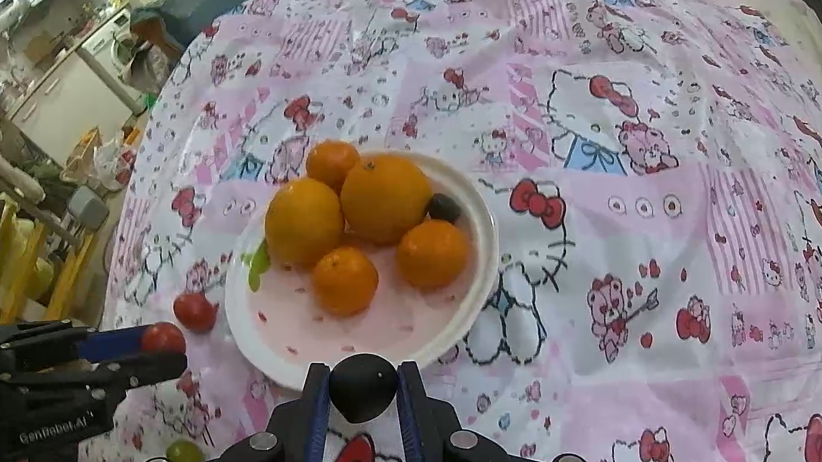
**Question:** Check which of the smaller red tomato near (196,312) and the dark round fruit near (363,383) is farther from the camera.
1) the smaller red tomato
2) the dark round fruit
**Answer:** 1)

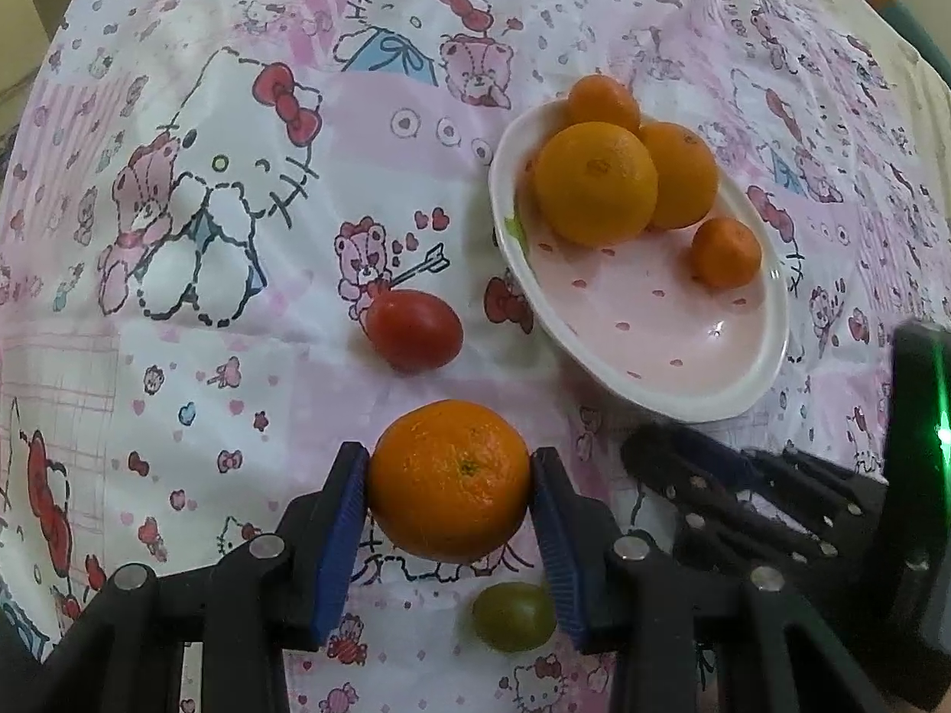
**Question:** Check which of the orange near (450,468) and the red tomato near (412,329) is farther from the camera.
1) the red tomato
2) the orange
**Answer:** 1)

